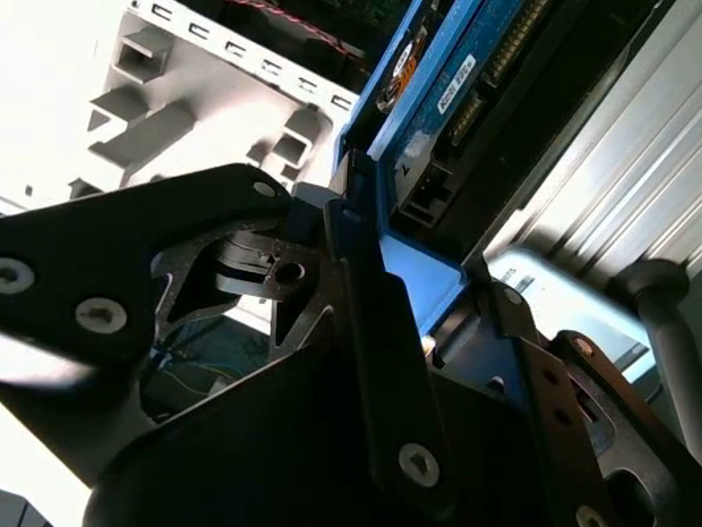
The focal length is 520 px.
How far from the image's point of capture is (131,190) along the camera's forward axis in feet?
0.298

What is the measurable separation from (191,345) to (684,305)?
4.665 ft

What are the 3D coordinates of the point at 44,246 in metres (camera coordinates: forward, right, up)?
(0.074, -0.043, 0.002)

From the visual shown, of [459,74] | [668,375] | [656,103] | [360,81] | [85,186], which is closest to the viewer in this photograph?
[459,74]

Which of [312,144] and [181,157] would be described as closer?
[312,144]

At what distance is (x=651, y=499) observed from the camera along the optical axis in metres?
0.095

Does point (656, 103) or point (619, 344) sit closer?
point (656, 103)

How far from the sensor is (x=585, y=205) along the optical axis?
0.494 m

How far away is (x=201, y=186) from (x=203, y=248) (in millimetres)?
12

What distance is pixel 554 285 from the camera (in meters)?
0.507

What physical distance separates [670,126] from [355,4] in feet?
0.963

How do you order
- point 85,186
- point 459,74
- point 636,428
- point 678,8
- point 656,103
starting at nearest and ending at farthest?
point 636,428 → point 459,74 → point 678,8 → point 656,103 → point 85,186

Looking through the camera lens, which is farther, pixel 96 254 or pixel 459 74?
pixel 459 74

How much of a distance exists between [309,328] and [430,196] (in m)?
0.052

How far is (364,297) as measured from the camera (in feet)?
0.297

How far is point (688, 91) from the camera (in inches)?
16.82

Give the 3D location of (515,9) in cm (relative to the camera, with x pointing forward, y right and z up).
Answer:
(11.4, 3.7, 5.7)

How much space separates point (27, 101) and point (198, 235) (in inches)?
21.18

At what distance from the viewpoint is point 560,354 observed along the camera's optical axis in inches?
4.71

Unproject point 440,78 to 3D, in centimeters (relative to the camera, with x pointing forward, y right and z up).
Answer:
(13.2, 2.3, 4.7)

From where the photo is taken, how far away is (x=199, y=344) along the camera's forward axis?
155.6 cm

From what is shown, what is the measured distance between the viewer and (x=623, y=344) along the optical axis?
1.761 ft
